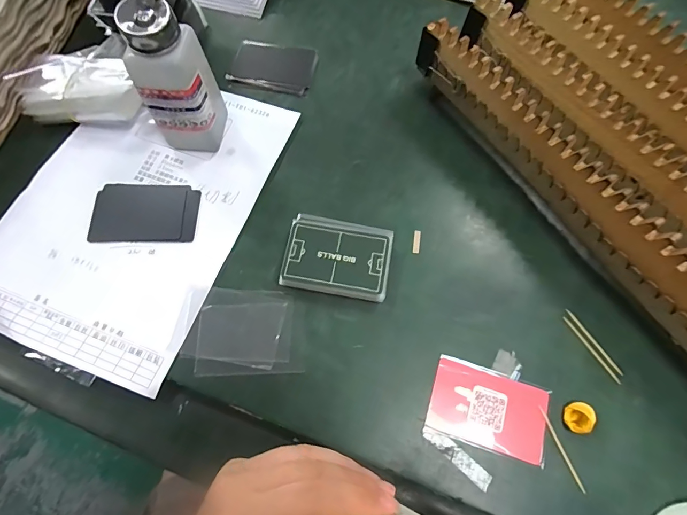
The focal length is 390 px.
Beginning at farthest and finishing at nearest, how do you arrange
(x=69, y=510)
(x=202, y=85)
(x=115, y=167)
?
(x=69, y=510), (x=115, y=167), (x=202, y=85)

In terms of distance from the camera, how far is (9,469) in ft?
3.18

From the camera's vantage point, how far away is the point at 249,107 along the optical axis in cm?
40.3

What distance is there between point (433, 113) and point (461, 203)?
10.9 cm

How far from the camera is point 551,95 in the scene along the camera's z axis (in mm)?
350

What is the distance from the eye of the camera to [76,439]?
1019mm

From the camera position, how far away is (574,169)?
11.94 inches

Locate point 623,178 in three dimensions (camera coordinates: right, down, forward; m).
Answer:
(0.234, -0.066, 0.327)

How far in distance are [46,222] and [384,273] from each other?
1.021ft

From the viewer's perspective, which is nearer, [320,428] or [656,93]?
[320,428]

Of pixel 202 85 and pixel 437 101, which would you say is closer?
pixel 202 85

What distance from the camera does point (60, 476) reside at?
0.96m

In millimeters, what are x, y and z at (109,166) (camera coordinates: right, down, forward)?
(-232, -90, 379)

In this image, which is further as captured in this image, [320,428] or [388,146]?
[388,146]

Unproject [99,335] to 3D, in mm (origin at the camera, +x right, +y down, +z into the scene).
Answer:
(-199, 64, 311)

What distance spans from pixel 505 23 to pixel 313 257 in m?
0.28

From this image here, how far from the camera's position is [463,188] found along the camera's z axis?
1.203ft

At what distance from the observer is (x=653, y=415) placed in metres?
0.30

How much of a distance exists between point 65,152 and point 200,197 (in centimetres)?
15.1

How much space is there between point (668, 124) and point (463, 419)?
0.988ft

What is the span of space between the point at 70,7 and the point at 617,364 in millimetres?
655

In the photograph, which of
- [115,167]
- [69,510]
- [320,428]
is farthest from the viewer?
[69,510]

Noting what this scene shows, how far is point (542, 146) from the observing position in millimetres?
316
